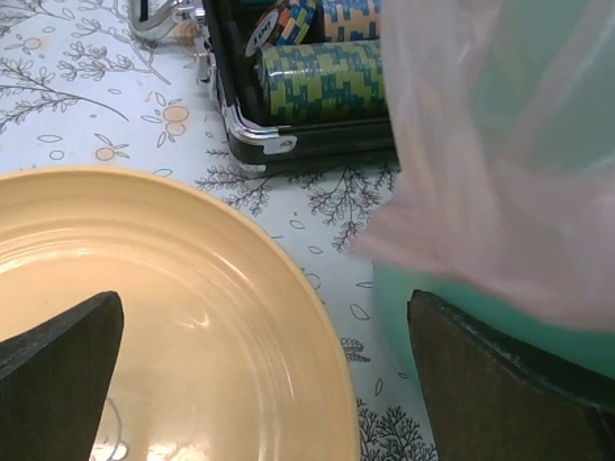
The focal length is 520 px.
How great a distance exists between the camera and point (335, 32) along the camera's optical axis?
0.252m

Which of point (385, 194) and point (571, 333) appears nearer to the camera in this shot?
point (571, 333)

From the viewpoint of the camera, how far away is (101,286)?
7.86 inches

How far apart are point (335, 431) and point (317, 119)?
0.131 m

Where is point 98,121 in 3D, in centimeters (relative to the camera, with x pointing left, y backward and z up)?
(10.4, -25.0, 5.5)

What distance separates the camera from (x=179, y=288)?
0.203 meters

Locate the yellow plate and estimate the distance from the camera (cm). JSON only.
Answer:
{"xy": [46, 261], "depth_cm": 19.9}

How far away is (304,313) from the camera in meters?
0.188

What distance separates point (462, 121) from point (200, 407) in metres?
0.137

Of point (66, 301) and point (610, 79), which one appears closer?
point (610, 79)

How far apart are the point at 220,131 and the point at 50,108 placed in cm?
8.6

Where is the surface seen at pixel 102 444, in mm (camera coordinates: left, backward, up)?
(71, -172, -75)

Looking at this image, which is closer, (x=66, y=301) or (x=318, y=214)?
(x=66, y=301)

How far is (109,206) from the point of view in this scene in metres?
0.205

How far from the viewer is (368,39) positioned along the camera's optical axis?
24.6 centimetres

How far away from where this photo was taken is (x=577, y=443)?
71 mm

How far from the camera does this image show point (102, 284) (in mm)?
200

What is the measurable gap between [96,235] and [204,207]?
0.154 ft
